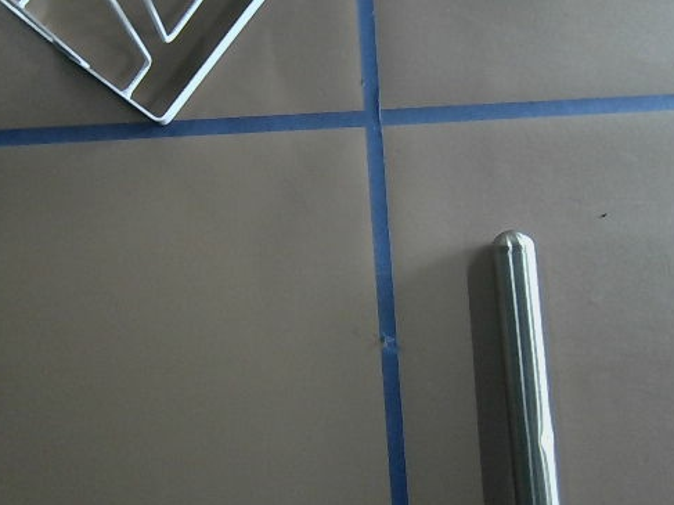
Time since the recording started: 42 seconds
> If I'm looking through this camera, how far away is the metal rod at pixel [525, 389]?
Roughly 0.376 m.
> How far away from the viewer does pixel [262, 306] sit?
I'd estimate 0.377 m.
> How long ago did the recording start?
The recording started 42 seconds ago.
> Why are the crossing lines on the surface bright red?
They aren't red; they're blue.
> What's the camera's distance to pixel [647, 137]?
Roughly 0.396 m from the viewpoint.
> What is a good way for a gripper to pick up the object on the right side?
Close the fingers across its narrow width, near the middle of its length, and grip firmly so the smooth surface doesn't slip or roll.
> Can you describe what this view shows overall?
A flat grey-brown surface is marked with crossing blue lines that look like tape. A shiny metal rod with a rounded end lies on the right, casting a shadow to its left. Part of a white wire object is visible in the top left corner.
